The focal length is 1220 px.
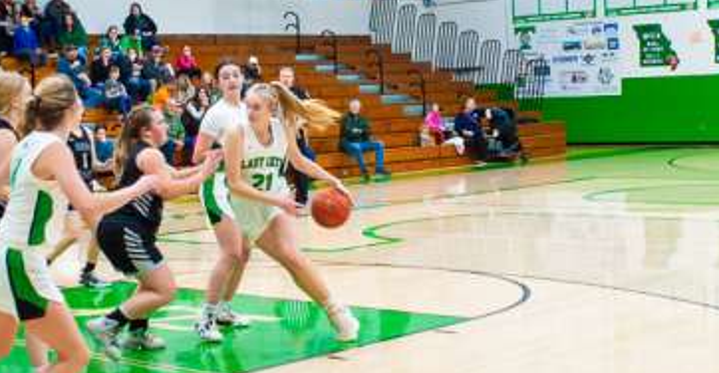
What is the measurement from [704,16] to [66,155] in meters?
22.4

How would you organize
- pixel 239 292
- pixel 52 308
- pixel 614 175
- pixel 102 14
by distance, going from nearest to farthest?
1. pixel 52 308
2. pixel 239 292
3. pixel 614 175
4. pixel 102 14

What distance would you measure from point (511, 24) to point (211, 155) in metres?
22.0

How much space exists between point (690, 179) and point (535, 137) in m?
7.16

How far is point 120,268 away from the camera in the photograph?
702 centimetres

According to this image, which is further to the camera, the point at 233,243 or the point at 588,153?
the point at 588,153

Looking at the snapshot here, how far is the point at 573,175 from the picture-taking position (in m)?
19.4

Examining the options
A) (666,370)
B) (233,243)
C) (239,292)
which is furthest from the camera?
(239,292)

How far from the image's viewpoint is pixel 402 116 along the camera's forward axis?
79.9 feet

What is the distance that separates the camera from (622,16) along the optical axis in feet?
86.6

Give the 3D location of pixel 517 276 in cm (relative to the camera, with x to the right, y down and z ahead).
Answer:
(121, 69, 949)

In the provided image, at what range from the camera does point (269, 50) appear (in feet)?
81.3

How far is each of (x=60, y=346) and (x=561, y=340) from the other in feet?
10.3

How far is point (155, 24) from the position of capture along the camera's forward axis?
2323 centimetres

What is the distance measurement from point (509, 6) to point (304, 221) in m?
15.2

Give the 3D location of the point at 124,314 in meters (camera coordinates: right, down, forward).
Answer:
(-1.35, 0.74, 6.99)

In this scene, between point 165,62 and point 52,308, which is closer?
point 52,308

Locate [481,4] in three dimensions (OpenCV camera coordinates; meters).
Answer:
(2.83, -4.22, 28.45)

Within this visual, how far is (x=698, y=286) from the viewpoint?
8726 mm

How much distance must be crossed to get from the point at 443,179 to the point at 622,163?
11.9ft

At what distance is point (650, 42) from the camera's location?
26.1 m

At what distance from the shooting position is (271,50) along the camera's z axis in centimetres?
2483

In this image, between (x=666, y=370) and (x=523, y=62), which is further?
(x=523, y=62)
